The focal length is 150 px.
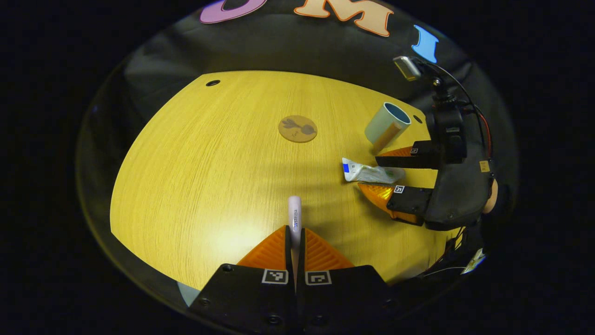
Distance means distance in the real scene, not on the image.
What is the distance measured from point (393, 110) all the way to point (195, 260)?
0.508 metres

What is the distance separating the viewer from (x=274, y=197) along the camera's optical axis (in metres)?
0.217

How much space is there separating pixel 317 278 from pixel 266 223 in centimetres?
14.6

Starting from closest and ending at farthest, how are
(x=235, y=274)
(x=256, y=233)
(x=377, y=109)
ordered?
(x=235, y=274)
(x=256, y=233)
(x=377, y=109)

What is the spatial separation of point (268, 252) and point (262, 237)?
0.099m

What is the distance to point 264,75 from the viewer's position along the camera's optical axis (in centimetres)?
41.8

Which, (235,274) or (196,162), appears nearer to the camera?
(235,274)

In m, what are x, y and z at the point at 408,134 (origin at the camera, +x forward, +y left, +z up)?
(0.366, -0.355, 0.129)

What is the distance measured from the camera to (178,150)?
0.228 m

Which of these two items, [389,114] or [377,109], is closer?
[389,114]

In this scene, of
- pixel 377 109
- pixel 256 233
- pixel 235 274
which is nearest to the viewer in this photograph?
pixel 235 274

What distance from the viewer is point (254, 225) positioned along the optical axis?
0.628 feet

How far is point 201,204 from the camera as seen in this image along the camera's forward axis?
0.629 ft

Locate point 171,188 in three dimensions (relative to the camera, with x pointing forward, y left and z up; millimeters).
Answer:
(191, 222, -36)

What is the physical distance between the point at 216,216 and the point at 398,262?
0.331m

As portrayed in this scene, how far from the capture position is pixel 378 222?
216 millimetres

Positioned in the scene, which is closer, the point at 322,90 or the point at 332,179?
the point at 332,179

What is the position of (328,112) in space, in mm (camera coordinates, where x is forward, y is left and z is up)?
(341, -79, 165)

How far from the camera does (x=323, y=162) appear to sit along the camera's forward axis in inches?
10.27

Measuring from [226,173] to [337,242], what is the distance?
0.702 ft

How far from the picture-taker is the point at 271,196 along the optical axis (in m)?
0.217

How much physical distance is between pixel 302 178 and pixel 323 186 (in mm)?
37

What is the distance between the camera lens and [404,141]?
34.2cm
